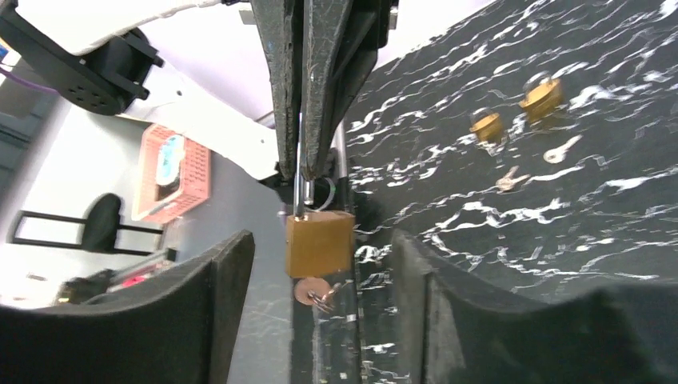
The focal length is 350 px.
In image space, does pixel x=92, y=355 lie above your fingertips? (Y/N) N
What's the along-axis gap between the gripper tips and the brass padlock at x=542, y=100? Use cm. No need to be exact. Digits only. 28
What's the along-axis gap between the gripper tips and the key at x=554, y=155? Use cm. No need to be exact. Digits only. 22
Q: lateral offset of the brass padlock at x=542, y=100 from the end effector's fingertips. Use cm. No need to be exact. right: 26
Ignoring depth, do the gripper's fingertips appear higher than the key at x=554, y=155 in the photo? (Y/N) N
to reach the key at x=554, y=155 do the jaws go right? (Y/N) Y
